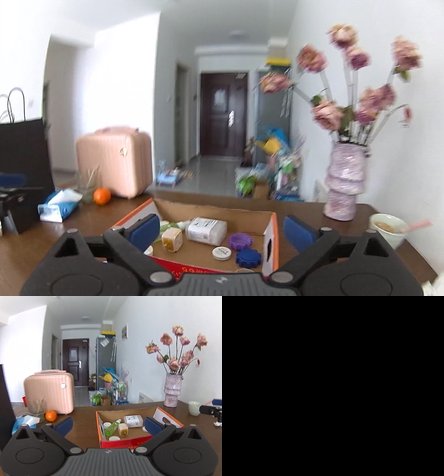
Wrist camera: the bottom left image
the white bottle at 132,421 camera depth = 47.3 cm
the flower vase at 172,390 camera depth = 69.4 cm
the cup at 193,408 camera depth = 55.1 cm
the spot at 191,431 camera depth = 7.2 cm
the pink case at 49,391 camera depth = 53.8 cm
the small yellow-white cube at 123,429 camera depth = 41.5 cm
